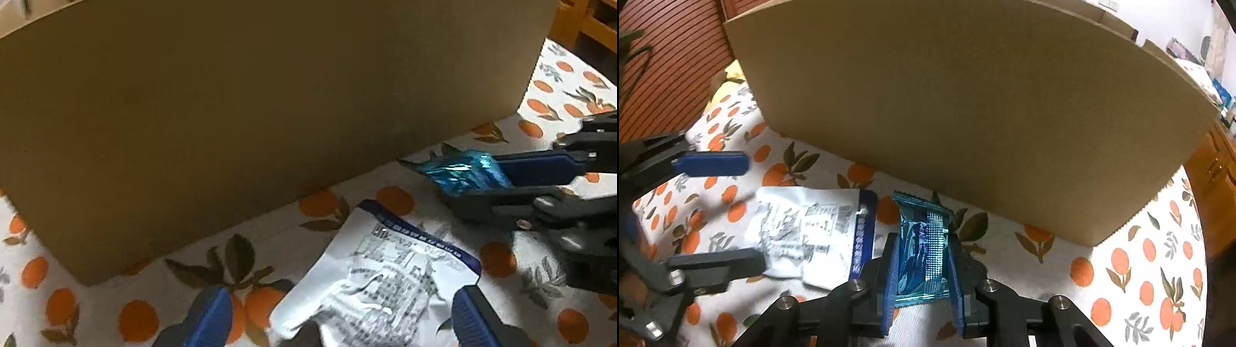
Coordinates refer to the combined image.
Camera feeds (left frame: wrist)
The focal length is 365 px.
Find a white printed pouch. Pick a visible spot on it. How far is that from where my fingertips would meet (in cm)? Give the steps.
Where the fingertips would meet: pixel (343, 289), depth ≈ 13.1 cm
White printed pouch: pixel (377, 306), depth ≈ 13.3 cm
Forward = object depth - fingertip depth = 13.3 - 13.1 = 0.2 cm
Right of the fingertips ≈ 1.3 cm
Down from the fingertips ≈ 0.7 cm
Distance = √(forward² + right² + down²) = √(0.2² + 1.3² + 0.7²) = 1.5 cm
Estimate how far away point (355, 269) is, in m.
0.144
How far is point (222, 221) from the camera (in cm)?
16.7
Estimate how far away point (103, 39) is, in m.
0.079
